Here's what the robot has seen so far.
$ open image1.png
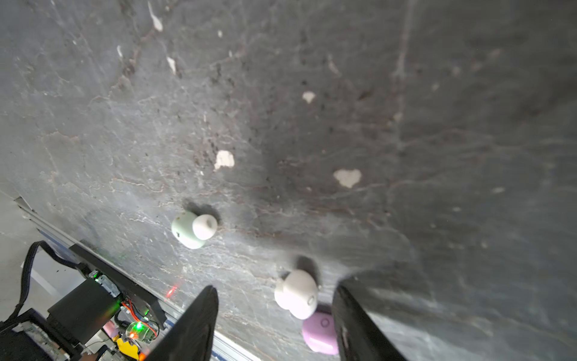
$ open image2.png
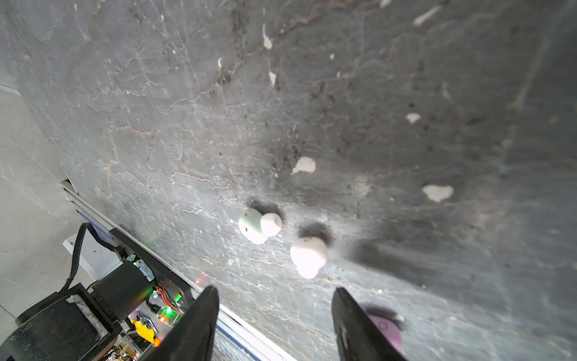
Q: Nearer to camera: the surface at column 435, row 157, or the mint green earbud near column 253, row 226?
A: surface at column 435, row 157
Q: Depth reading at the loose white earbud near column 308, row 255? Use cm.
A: 10.7
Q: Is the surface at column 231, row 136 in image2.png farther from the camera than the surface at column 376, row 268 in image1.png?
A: Yes.
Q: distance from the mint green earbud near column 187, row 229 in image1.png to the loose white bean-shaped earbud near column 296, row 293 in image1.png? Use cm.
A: 6.3
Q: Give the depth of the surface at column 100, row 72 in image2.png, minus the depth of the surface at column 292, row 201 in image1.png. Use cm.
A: 7.7
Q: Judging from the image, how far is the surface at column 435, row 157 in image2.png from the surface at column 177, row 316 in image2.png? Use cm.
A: 35.2
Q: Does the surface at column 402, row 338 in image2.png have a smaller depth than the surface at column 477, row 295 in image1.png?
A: No.
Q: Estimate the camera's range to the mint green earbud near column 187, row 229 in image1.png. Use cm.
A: 10.7
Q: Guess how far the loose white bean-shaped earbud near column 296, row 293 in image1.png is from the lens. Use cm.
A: 9.0
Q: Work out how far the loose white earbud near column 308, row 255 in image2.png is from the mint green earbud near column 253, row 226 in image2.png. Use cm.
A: 3.5
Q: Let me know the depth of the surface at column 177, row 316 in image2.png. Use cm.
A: 29.0
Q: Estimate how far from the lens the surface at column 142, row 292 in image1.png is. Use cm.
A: 25.9
